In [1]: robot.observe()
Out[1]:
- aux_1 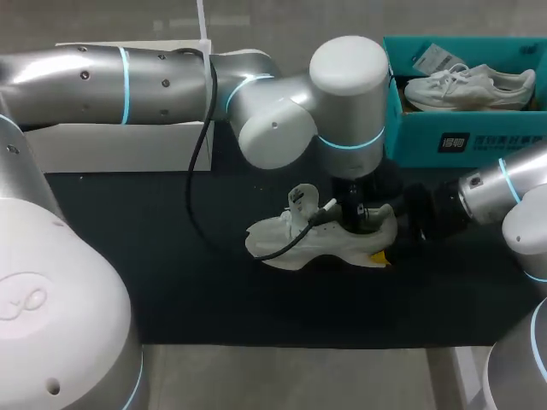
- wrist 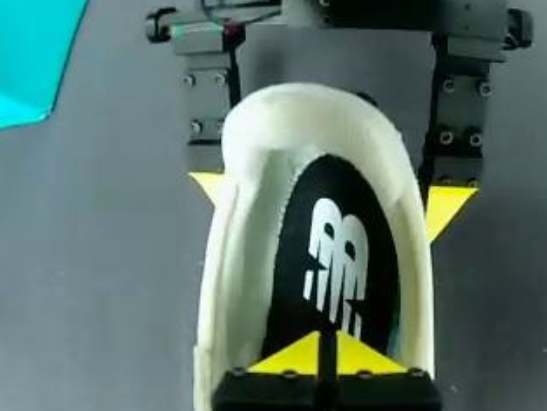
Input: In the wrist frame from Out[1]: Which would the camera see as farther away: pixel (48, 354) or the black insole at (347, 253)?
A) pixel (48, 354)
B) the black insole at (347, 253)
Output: A) pixel (48, 354)
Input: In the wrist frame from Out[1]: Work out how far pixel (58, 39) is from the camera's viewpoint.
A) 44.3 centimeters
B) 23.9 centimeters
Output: B) 23.9 centimeters
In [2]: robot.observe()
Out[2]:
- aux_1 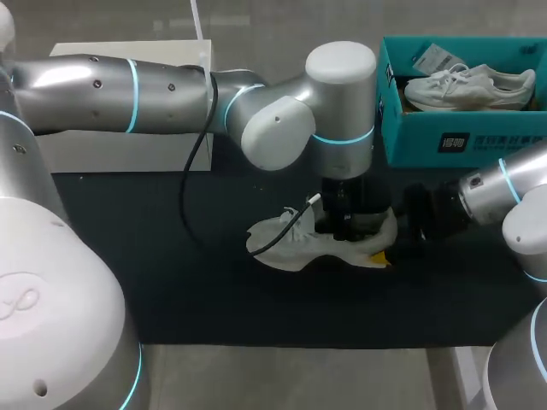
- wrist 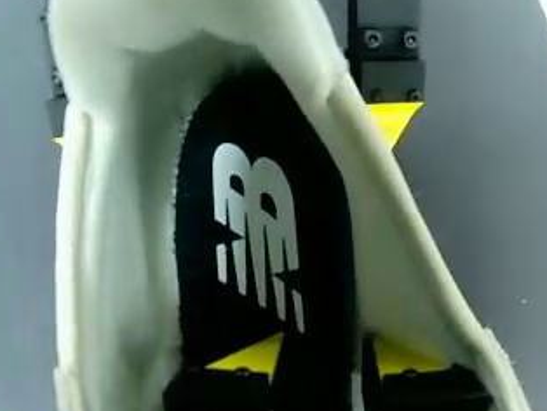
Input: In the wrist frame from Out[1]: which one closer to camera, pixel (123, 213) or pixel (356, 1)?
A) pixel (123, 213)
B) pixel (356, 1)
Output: B) pixel (356, 1)
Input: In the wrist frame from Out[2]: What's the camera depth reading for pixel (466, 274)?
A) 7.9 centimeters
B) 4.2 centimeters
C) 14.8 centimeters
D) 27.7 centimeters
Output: C) 14.8 centimeters
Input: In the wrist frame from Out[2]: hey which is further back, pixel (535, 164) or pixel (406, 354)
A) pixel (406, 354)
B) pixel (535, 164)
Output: B) pixel (535, 164)
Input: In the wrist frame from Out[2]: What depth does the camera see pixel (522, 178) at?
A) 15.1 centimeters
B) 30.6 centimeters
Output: A) 15.1 centimeters
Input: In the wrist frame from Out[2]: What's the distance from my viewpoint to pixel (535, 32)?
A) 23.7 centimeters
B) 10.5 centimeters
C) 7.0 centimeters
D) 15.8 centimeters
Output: D) 15.8 centimeters
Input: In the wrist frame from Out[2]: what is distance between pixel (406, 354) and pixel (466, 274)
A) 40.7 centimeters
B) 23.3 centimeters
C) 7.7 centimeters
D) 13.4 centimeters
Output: C) 7.7 centimeters
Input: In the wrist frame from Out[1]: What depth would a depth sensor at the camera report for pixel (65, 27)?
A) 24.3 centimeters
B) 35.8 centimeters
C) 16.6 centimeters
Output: A) 24.3 centimeters
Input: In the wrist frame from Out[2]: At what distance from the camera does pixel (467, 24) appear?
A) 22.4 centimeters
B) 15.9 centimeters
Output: B) 15.9 centimeters
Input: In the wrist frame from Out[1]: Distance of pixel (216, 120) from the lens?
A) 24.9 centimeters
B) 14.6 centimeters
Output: B) 14.6 centimeters
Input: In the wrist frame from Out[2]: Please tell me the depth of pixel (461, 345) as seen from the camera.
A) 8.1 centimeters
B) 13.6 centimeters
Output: A) 8.1 centimeters
